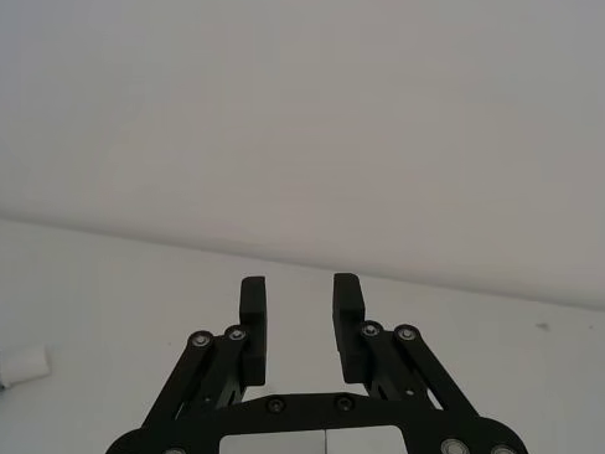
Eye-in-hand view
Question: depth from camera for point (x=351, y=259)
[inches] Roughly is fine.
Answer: around 17 in

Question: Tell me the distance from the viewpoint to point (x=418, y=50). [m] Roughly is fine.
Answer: around 0.34 m

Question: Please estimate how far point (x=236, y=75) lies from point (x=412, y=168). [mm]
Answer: around 151 mm

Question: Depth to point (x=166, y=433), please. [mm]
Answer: around 106 mm

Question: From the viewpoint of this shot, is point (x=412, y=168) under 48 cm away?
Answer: yes

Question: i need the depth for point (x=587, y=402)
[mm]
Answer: around 307 mm

